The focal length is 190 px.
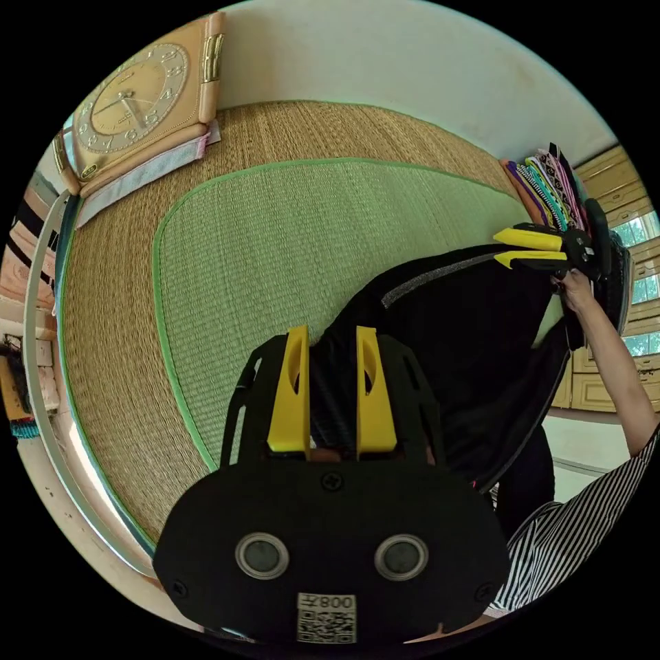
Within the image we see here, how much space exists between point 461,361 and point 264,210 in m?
0.36

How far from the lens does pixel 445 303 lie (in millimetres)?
263

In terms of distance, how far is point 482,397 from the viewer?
0.26 metres

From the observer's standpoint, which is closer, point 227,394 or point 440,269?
point 227,394

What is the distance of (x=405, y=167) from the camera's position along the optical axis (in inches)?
11.59

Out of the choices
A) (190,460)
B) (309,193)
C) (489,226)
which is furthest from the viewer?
(489,226)

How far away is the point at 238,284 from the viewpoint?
21.2cm

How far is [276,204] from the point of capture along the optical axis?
0.23 meters

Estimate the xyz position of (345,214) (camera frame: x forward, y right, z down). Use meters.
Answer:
(0.252, 0.019, -0.177)

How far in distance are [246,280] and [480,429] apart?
0.43 m

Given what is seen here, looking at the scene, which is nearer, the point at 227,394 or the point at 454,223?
the point at 227,394

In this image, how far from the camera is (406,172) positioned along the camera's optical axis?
293 millimetres

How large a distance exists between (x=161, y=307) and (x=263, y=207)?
0.623 feet

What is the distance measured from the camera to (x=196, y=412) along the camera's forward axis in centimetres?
18.8

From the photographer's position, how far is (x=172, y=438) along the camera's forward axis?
6.95 inches

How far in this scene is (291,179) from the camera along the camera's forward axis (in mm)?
237

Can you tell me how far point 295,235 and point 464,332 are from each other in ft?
0.95

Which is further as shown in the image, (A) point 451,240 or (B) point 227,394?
(A) point 451,240

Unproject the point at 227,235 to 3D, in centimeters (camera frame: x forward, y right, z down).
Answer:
(21.2, -13.7, -13.1)

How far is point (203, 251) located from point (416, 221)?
0.33 meters

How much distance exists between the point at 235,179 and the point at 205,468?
0.41m

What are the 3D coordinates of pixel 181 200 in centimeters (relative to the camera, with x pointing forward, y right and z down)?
(19.7, -23.2, -20.7)

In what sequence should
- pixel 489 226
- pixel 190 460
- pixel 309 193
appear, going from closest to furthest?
pixel 190 460
pixel 309 193
pixel 489 226
